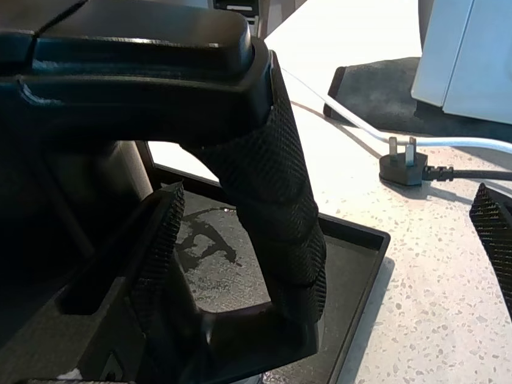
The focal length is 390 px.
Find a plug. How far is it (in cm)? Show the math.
Pixel: (403, 165)
Endpoints: (379, 161), (426, 161)
Size in the image = 426 - 379 = 47 px
Real size ~ 3.8 cm
Distance from the camera = focal length * real size / size in the image = 390 * 3.8 / 47 = 31.5 cm
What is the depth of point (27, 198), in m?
0.087
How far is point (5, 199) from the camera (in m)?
0.085
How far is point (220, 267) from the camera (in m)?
0.270
